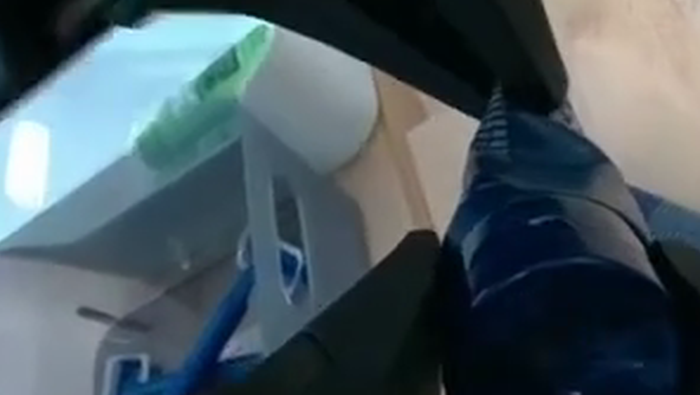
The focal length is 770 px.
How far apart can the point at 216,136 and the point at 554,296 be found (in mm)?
273

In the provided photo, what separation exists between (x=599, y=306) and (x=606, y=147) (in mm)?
219

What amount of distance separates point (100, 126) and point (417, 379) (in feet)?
1.443

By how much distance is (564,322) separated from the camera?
0.273 ft

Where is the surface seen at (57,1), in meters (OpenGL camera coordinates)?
(-0.058, 0.040, -0.164)

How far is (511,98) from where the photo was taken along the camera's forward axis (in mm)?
146

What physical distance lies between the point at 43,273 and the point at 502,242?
0.351 m

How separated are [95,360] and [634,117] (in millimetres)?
308

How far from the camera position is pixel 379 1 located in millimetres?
145

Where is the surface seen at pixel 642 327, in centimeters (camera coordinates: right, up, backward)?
(3.2, -1.4, -8.2)

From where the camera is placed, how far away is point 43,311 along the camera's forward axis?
417 mm

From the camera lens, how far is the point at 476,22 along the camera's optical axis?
0.137 metres

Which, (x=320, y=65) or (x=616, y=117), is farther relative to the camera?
(x=320, y=65)

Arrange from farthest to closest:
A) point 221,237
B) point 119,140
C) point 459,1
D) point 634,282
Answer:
point 119,140, point 221,237, point 459,1, point 634,282

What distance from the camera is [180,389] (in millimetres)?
353

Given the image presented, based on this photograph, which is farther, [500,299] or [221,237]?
[221,237]

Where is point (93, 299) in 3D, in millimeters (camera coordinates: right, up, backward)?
(-129, -51, -425)

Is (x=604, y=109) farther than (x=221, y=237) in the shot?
No

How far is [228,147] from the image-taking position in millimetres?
343

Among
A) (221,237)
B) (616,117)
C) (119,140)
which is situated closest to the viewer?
(616,117)

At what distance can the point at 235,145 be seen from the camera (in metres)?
0.343

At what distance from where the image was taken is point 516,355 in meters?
0.085

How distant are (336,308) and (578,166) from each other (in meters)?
0.047
